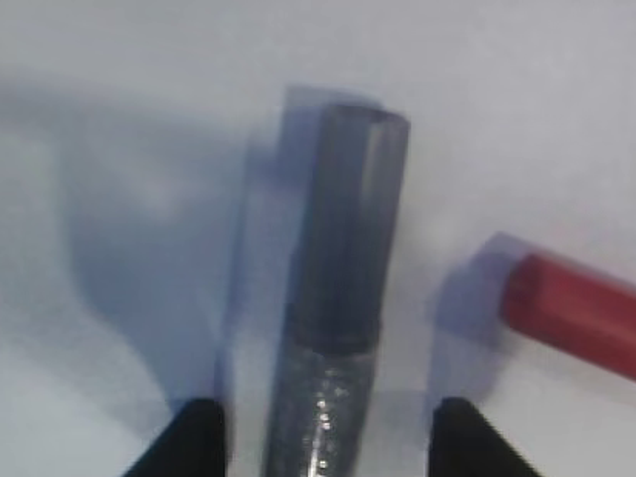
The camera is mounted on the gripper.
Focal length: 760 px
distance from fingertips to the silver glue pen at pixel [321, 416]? 0.015 meters from the fingertips.
